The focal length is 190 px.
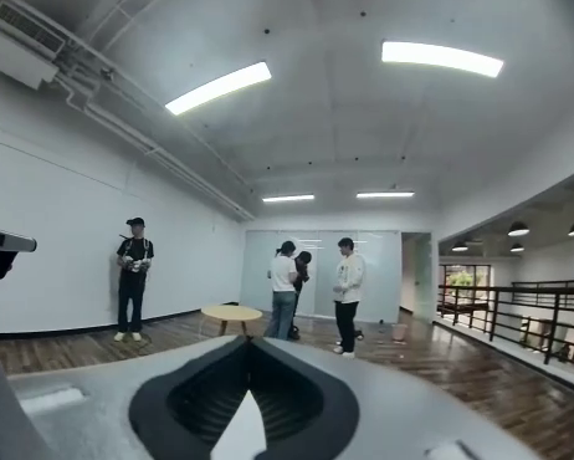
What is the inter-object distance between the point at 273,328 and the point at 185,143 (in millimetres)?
3567

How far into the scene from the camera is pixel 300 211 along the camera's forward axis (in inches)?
202.16

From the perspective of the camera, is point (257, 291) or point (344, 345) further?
point (257, 291)

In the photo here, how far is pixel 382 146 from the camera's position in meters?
3.503

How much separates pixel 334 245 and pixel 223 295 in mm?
3033

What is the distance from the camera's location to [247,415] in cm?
30.8

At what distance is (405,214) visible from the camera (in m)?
4.493

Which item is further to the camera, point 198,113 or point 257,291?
point 257,291

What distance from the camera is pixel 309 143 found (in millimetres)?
3604

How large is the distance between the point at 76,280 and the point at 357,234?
17.568ft

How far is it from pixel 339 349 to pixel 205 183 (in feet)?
11.412

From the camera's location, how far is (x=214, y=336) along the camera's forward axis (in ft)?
7.844

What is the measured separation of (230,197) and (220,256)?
4.970ft

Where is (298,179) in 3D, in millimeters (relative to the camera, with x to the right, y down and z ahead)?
(299, -1216, 4586)

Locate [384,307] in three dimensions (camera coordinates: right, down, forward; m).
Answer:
(2.327, 1.741, 4.065)

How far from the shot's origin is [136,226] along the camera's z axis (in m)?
1.922

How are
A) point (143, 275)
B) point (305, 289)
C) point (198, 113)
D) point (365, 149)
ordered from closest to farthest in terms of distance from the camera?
point (143, 275) → point (198, 113) → point (365, 149) → point (305, 289)

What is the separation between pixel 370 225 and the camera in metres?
4.627

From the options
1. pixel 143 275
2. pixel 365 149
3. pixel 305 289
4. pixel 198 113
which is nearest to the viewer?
pixel 143 275

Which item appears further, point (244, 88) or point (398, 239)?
point (398, 239)

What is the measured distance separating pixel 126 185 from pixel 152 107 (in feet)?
3.980

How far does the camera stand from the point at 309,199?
5.157m

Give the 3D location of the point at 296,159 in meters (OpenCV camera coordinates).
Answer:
(0.227, -1.534, 4.099)
